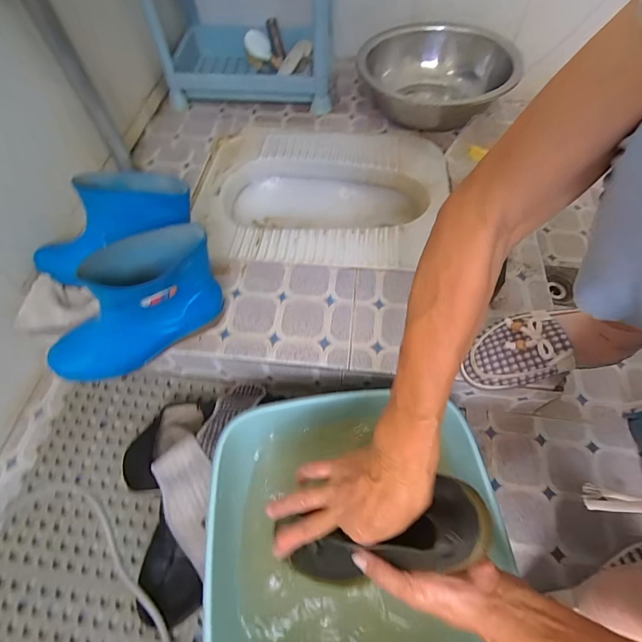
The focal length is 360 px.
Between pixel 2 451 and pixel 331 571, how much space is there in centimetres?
54.0

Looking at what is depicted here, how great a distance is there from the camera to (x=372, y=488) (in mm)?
313

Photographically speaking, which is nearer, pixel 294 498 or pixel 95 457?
pixel 294 498

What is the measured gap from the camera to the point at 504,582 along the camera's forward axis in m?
0.317

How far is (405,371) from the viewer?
0.302 metres

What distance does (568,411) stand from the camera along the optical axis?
1.906ft

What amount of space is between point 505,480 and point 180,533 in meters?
0.456

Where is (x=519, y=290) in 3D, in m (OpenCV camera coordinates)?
(0.312, -0.048, 0.571)

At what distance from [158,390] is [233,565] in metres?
0.300

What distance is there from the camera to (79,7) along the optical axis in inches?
26.83

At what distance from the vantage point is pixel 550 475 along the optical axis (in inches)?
20.90

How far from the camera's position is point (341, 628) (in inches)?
16.03

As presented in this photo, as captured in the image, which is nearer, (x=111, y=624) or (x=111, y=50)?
(x=111, y=624)

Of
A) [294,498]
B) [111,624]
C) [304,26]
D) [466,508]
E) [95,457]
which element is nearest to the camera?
[466,508]

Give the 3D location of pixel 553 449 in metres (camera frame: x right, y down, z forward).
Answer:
(0.353, 0.195, 0.551)

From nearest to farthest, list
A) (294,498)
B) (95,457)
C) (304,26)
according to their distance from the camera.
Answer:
(294,498) < (95,457) < (304,26)

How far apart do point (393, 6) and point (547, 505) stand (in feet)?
3.727

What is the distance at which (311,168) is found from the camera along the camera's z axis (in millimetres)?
781

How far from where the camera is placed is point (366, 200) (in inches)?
31.30

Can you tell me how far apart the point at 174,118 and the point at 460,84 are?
65.1 cm

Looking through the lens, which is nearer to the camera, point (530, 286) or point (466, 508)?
point (466, 508)

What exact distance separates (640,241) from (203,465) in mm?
509

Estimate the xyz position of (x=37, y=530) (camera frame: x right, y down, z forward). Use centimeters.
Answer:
(-39.2, 29.1, 50.3)
